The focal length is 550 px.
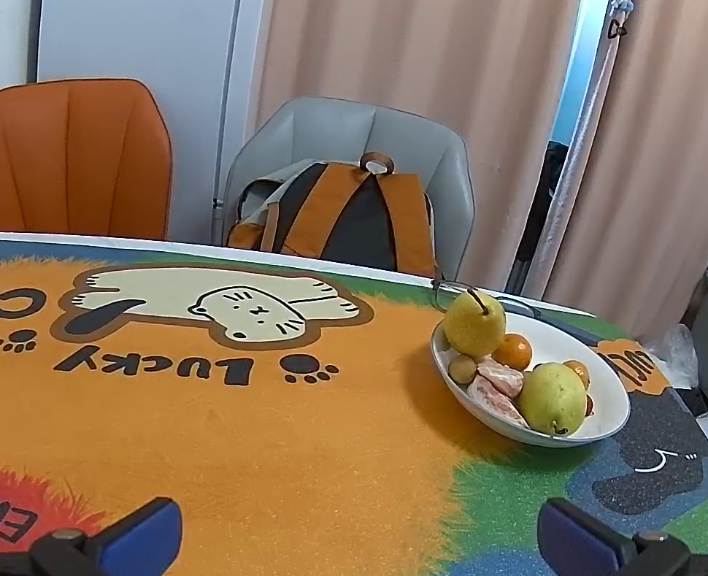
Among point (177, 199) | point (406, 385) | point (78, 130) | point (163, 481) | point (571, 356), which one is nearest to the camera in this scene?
point (163, 481)

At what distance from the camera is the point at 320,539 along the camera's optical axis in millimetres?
328

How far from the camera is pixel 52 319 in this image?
0.49 meters

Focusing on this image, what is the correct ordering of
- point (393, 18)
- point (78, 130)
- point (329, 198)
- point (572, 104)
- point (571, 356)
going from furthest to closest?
point (572, 104), point (393, 18), point (78, 130), point (329, 198), point (571, 356)

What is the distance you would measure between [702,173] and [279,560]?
2.08 meters

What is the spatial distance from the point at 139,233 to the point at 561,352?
0.91m

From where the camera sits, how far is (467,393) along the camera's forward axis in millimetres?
481

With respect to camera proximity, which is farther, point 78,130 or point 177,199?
point 177,199

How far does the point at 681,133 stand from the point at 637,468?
1.69 metres

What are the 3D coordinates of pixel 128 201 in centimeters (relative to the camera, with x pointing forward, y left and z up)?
(110.1, 48.5, 19.9)

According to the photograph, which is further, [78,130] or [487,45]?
[487,45]

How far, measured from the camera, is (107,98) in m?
1.06

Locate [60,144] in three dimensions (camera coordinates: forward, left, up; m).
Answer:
(1.032, 0.628, 0.334)

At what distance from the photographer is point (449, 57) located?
5.199ft

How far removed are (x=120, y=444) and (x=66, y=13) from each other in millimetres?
1116

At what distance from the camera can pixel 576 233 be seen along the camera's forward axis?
1.82 m

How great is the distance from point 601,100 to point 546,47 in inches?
9.81

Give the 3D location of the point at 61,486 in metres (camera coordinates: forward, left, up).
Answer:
(0.320, 0.205, -0.130)

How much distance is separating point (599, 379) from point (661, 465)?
11.2cm

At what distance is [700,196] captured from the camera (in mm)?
1785

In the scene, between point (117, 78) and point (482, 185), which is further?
point (482, 185)

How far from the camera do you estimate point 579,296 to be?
1.95 metres

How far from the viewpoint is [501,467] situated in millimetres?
421
